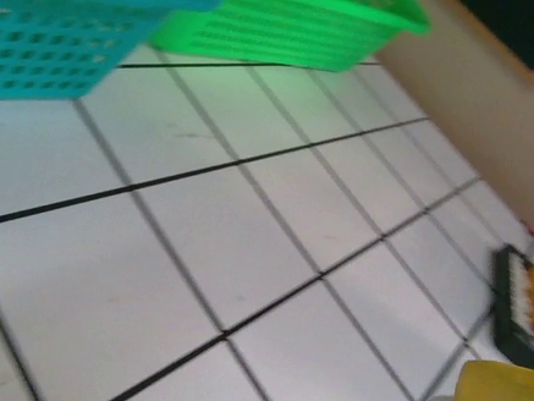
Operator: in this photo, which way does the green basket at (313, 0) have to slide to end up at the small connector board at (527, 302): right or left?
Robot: Right.
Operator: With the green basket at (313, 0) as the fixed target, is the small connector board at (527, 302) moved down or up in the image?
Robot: Up.
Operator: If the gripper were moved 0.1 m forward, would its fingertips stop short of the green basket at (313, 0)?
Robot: Yes.
